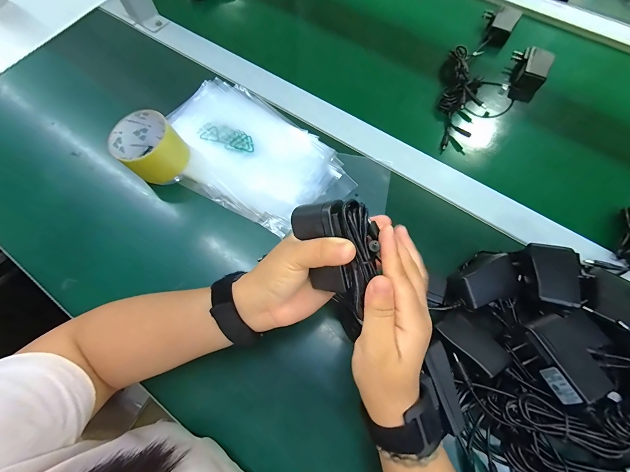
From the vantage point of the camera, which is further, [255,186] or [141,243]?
[141,243]

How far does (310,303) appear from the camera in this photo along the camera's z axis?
0.260m

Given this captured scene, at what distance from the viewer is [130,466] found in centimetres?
18.5

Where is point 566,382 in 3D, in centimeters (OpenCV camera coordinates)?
(21.5, 12.6, 25.1)

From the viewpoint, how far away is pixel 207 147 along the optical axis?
435mm

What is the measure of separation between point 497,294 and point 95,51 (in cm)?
85.4

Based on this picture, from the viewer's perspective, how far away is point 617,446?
23.9 cm

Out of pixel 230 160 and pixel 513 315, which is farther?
pixel 230 160

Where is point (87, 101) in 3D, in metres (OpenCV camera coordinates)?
(-0.524, -0.312, 0.677)

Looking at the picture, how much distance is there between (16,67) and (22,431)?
25.12 inches

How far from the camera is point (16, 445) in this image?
0.602ft

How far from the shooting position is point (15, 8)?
23.76 inches

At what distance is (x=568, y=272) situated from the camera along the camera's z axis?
30.4 centimetres

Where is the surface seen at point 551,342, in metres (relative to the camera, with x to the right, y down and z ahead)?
(0.210, 0.095, 0.260)

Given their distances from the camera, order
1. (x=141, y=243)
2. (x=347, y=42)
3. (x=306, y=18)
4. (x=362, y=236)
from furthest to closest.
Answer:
(x=347, y=42) > (x=306, y=18) > (x=141, y=243) > (x=362, y=236)

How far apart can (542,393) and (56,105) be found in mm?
949

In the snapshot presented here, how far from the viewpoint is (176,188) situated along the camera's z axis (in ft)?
1.683

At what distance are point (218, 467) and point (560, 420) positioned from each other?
0.961 feet

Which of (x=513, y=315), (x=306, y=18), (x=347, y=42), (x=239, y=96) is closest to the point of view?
(x=513, y=315)

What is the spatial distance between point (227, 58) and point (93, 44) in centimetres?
35.1

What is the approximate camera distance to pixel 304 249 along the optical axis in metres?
0.219

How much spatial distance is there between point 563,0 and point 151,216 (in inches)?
34.60

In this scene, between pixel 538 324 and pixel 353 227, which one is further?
pixel 538 324
